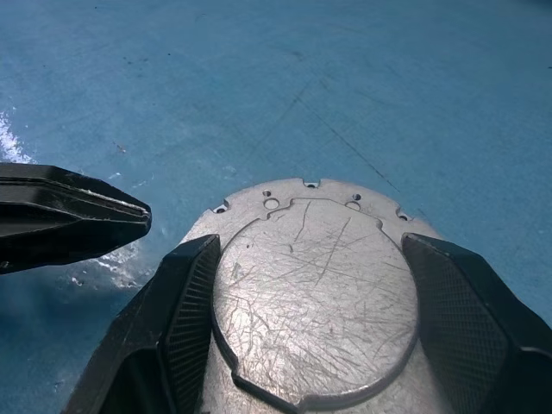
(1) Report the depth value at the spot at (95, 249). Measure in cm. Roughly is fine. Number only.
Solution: 11
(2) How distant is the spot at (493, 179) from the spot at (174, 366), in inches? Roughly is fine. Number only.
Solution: 8
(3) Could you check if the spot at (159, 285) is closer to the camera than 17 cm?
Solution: yes
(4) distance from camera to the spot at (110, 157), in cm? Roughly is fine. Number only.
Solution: 19
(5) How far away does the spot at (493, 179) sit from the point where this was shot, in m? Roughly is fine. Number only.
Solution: 0.20
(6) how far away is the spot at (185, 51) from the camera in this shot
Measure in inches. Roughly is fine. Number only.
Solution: 11
